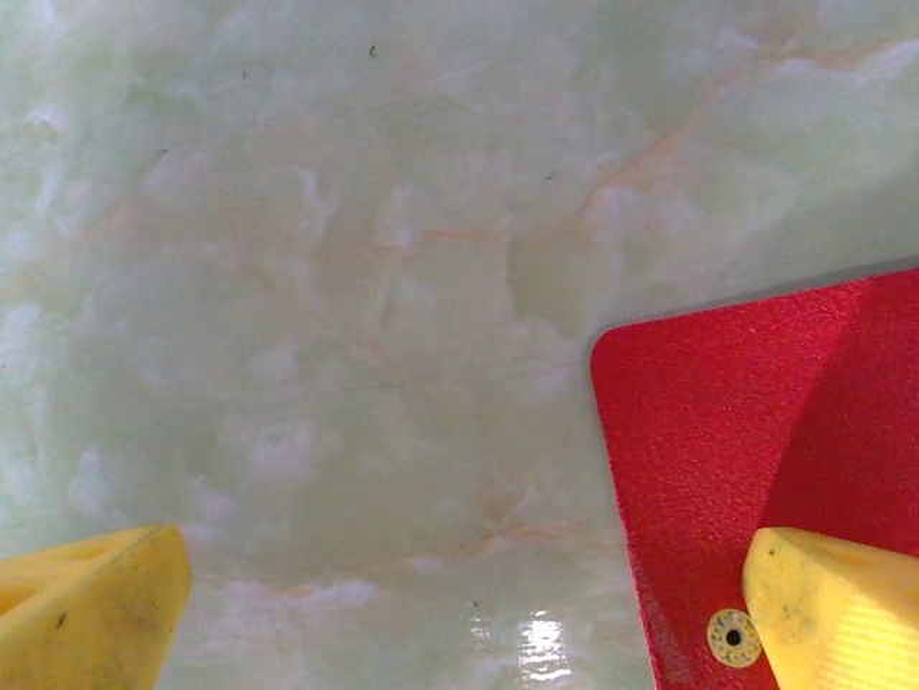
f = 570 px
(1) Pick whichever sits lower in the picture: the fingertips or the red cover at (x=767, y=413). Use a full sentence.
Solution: In the picture, the fingertips appear lower than the red cover at (x=767, y=413).
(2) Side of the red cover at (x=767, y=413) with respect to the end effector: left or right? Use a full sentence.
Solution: To line up with the red cover, the gripper must shift right.
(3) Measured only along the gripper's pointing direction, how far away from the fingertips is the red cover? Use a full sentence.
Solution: The approach-axis offset between the TCP and the red cover is 0.3 inches.
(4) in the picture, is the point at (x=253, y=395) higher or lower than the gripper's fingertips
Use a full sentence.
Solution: The point at (x=253, y=395) is higher in the picture.
